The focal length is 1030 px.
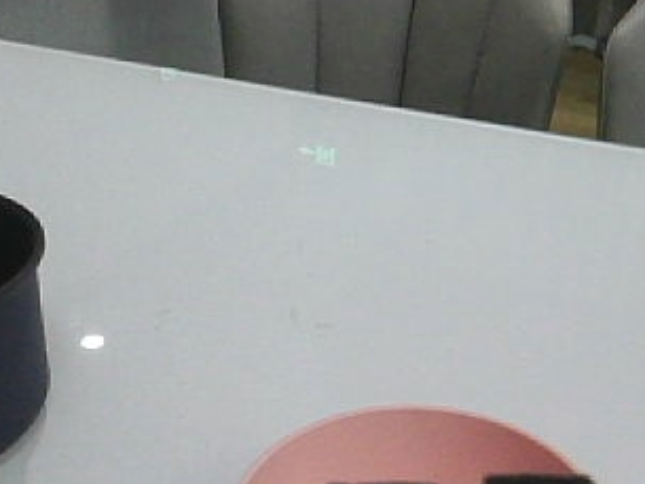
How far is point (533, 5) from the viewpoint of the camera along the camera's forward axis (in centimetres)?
125.2

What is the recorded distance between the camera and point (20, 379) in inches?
19.33

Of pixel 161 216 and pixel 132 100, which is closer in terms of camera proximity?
pixel 161 216

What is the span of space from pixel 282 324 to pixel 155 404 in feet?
0.329

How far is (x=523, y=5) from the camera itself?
1.264 m

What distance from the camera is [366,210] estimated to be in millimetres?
751

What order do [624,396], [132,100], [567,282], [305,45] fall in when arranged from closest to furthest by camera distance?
[624,396]
[567,282]
[132,100]
[305,45]

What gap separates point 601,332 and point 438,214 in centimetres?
18.7

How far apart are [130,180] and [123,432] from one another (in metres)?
0.319

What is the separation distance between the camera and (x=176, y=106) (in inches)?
37.44

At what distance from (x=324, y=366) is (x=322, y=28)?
925mm

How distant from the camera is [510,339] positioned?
58.9cm

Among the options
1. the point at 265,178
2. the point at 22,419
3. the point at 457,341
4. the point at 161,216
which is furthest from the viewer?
the point at 265,178

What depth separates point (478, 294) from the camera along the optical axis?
636 mm

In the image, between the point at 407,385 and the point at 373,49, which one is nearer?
the point at 407,385

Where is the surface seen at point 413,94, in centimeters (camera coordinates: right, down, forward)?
(12.5, -20.3, 142.0)

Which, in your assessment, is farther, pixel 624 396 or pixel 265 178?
pixel 265 178

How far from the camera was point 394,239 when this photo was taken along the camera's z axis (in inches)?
27.86

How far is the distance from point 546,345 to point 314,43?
90.9 centimetres

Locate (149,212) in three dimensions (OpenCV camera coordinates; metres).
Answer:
(-0.119, -0.020, 0.744)

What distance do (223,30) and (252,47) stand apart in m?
0.047

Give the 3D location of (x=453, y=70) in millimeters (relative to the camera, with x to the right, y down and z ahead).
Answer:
(174, -227, 1369)

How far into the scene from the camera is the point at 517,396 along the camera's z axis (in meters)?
0.536
